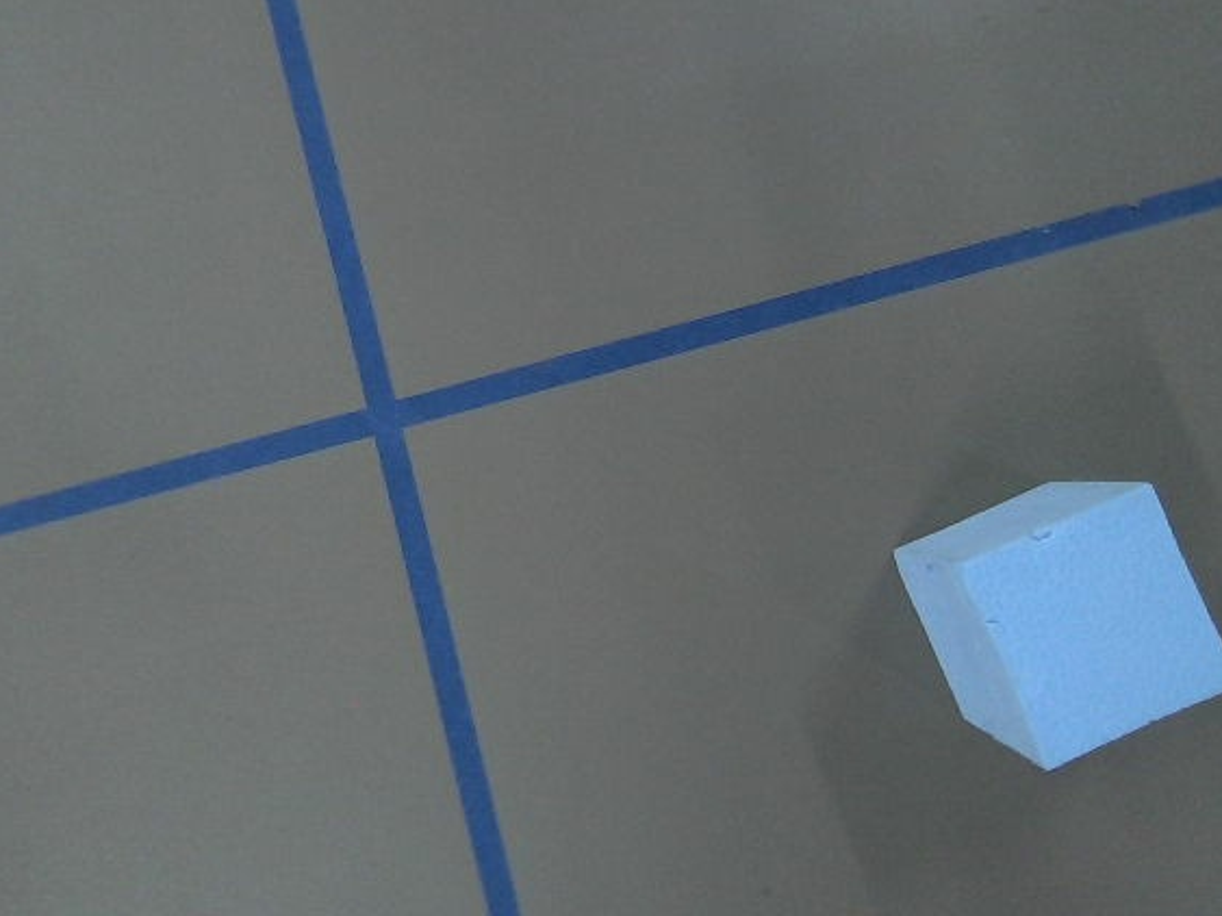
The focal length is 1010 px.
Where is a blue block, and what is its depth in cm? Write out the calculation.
Location: (1073, 634)
Edge pixels: (945, 671), (1185, 564)
Apparent span = √((1185 − 945)² + (671 − 564)²) = 263 px
Actual span ≈ 7.9 cm
Distance from the camera = focal length × actual span / apparent span = 1010 × 7.9 / 263 = 30.3 cm
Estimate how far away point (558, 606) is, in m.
0.34
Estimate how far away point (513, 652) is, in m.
0.34
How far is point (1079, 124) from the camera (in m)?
0.35
